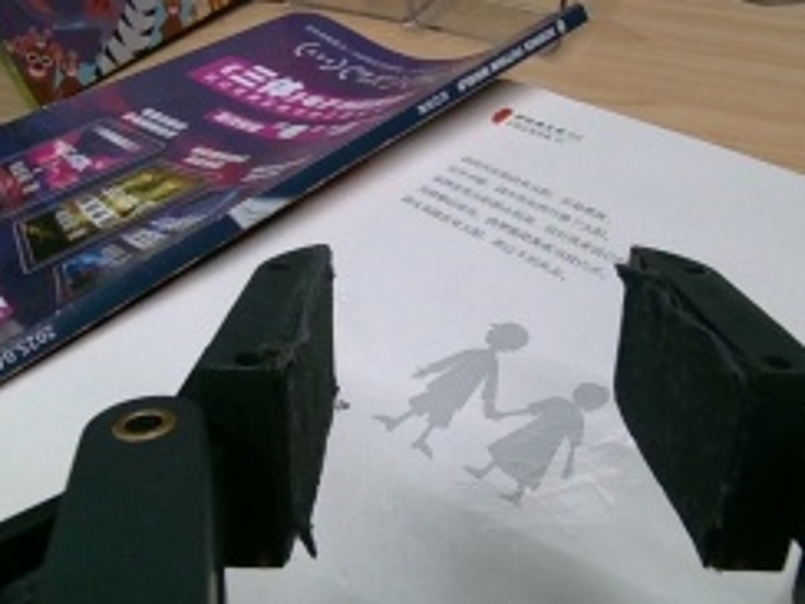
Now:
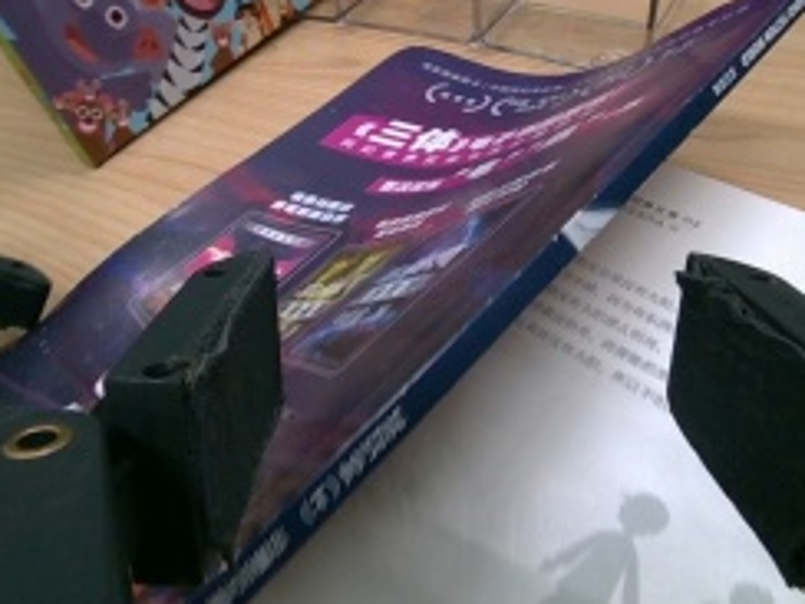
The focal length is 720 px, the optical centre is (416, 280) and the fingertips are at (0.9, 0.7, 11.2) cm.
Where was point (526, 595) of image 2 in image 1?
[399, 394]
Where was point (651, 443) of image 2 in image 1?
[521, 289]
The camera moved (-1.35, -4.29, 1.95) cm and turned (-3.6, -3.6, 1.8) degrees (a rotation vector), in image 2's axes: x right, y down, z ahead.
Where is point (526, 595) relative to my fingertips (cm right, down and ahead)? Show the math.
Same point in image 1: (399, 394)
Lens distortion: small
Corrected for the turn = (399, 394) rotated by (3.6, 3.6, -1.8) degrees = (447, 348)
Disparity in y = 348 − 595 = -247 px
Pixels from centre = 348 − 280 = 68 px
Depth = (focal length × move down − pixels from centre × move ahead) / disparity = (720 × (-4.29) − 68 × 1.95) / (-247) = (-3088.8 − 132.6) / (-247) = -3221.4 / (-247) = 13.0 cm
Right of the camera = (x − centre x) × depth / focal length = (526 − 416) × 13.0 / 720 = 2.0 cm
Down from the camera = (y − centre y) × depth / focal length = (595 − 280) × 13.0 / 720 = 5.7 cm
From the fingertips = (right, down, depth) − fingertips = (2.0, 5.7, 13.0) − (0.9, 0.7, 11.2) = (1.1, 5.0, 1.8) cm
Between the fingers? no
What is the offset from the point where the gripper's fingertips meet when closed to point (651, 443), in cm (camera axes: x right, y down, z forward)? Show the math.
Same point in image 1: (521, 289)
Lens distortion: small
Corrected for the turn = (521, 289) rotated by (3.6, 3.6, -1.8) degrees = (567, 240)
Disparity in y = 240 − 443 = -203 px
Pixels from centre = 240 − 280 = -40 px
Depth = (focal length × move down − pixels from centre × move ahead) / disparity = (720 × (-4.29) − (-40) × 1.95) / (-203) = (-3088.8 − (-78)) / (-203) = -3010.8 / (-203) = 14.8 cm
Right of the camera = (x − centre x) × depth / focal length = (651 − 416) × 14.8 / 720 = 4.8 cm
Down from the camera = (y − centre y) × depth / focal length = (443 − 280) × 14.8 / 720 = 3.4 cm
From the fingertips = (right, down, depth) − fingertips = (4.8, 3.4, 14.8) − (0.9, 0.7, 11.2) = (3.9, 2.7, 3.6) cm
Between the fingers? no
